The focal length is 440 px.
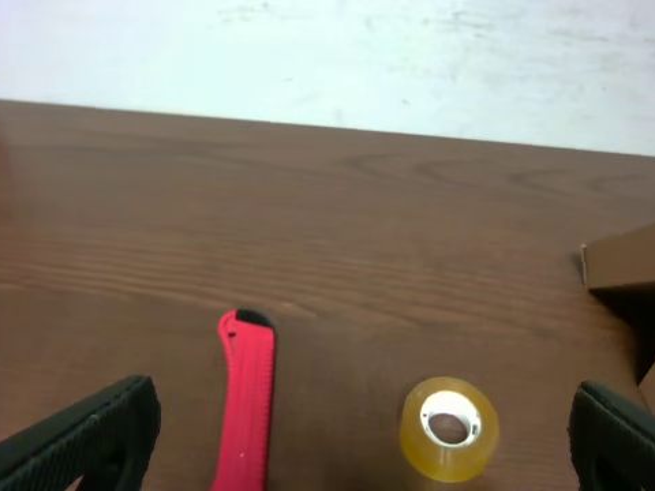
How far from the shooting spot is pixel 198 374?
288 millimetres

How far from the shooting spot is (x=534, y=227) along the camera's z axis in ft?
1.400

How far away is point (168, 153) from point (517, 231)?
396 millimetres

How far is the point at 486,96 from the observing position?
0.538 metres

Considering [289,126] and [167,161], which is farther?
[289,126]

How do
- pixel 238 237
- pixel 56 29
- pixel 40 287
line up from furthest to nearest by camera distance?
pixel 56 29 > pixel 238 237 > pixel 40 287

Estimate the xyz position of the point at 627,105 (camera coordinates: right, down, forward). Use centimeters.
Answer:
(37.3, -17.5, 52.1)

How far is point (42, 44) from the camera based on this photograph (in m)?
0.584

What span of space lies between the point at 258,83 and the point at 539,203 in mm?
372

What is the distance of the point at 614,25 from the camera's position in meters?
0.471

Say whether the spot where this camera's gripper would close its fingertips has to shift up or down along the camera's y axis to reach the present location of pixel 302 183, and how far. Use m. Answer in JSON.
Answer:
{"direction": "up", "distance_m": 0.101}

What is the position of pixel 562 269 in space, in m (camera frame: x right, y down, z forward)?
(0.208, 0.021, 0.376)

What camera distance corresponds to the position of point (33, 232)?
403 mm

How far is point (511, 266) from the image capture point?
1.241 feet

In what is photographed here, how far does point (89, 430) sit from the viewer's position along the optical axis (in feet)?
0.254

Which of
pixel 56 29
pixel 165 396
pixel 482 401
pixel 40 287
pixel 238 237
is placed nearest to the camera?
pixel 482 401

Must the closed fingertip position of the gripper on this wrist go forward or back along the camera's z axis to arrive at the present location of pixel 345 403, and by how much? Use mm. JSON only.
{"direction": "forward", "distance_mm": 177}

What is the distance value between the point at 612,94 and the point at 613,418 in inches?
22.61

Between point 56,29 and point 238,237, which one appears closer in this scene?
point 238,237

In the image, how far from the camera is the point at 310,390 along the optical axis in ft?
0.915

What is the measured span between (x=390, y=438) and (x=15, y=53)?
0.661 metres

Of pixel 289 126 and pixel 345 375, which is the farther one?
pixel 289 126

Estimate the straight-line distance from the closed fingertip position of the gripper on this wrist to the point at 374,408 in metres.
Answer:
0.188

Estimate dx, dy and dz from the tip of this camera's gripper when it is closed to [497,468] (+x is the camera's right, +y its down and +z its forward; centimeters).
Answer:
(8.8, 9.1, 14.4)

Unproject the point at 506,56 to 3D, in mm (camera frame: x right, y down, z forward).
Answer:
(212, -224, 507)

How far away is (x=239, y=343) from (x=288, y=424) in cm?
6.1

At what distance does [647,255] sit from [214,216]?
0.355 metres
